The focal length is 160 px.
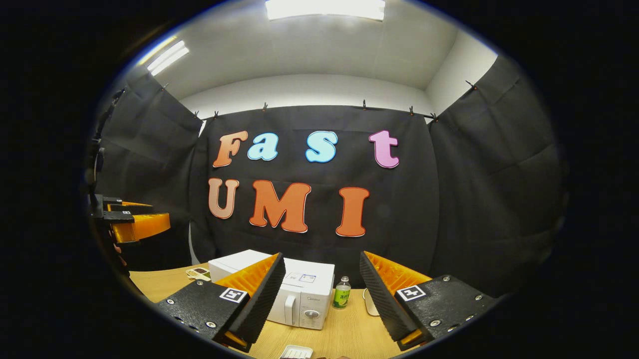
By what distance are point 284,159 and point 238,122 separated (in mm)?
620

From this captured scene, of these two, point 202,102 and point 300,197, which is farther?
point 202,102

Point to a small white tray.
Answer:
(297, 352)

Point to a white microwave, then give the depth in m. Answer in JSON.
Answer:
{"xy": [305, 291], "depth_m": 0.326}

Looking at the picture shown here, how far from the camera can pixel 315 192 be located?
0.83 m

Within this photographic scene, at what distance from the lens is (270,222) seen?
81.1 centimetres

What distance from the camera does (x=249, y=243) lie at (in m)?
0.80

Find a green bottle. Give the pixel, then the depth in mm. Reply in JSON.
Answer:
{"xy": [342, 293], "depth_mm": 469}

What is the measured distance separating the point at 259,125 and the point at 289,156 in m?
0.42

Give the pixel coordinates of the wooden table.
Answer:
[344, 331]

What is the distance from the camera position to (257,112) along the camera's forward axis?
1085mm

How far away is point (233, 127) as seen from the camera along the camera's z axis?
1.06 m

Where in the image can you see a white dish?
(369,301)

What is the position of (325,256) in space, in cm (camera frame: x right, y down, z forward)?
(2.7, 42.0, 73.6)

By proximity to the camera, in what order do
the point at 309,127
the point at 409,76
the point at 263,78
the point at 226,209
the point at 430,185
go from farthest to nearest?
the point at 263,78
the point at 409,76
the point at 309,127
the point at 226,209
the point at 430,185

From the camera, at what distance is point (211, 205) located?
2.873 ft

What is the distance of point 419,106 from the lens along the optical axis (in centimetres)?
142.6

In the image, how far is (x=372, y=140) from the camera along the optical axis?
880 mm

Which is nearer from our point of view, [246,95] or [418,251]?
[418,251]

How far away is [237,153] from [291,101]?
39.58 inches

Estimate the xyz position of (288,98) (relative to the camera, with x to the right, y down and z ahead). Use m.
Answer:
(-0.365, -1.094, 1.537)

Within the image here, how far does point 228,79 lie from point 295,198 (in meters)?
2.21
